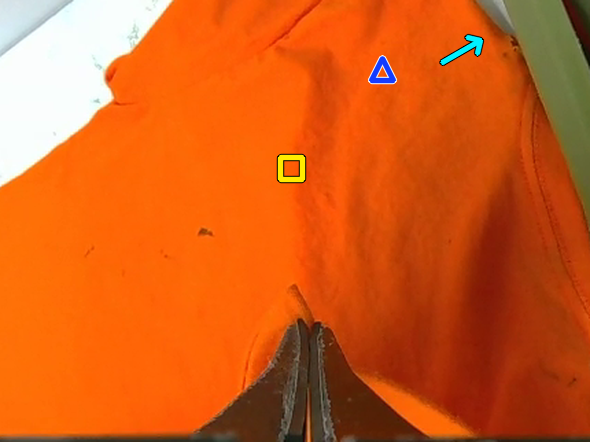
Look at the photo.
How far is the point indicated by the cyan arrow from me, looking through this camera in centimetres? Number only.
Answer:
26.9
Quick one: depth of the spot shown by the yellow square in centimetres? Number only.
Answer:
31.3
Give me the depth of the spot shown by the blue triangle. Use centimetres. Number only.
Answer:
29.7
